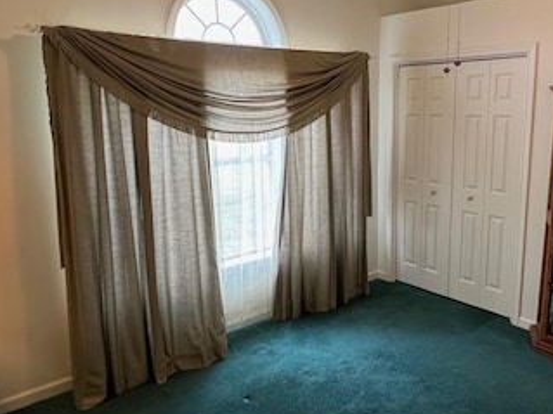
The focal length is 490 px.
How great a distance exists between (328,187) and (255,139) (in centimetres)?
75

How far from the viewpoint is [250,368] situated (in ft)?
10.3

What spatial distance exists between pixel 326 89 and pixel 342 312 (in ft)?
5.71

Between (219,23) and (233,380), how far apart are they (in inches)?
91.9

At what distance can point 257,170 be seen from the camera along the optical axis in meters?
3.52

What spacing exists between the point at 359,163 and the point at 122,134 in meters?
1.89

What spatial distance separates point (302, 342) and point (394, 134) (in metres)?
1.98

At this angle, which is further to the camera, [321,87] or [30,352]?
[321,87]

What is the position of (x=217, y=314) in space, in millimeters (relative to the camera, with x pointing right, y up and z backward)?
(-366, -695, -3271)

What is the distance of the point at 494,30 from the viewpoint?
3.39m

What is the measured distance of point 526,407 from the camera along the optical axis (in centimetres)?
261

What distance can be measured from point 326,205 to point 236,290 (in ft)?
3.04

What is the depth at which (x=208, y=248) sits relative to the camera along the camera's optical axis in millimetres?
3223

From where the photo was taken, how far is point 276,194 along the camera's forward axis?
3617mm

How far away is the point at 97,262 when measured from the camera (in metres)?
2.80

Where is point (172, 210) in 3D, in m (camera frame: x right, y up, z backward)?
(-0.61, -0.02, -3.04)

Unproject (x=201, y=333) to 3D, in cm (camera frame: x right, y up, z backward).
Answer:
(-46, -81, -323)

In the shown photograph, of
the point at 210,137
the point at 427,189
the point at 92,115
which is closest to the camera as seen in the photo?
the point at 92,115

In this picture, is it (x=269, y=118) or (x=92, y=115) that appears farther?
(x=269, y=118)

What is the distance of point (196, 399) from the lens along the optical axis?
288 centimetres

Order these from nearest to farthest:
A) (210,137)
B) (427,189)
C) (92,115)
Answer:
(92,115) → (210,137) → (427,189)

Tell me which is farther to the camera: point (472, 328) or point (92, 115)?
point (472, 328)

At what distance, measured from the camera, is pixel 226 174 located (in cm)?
339
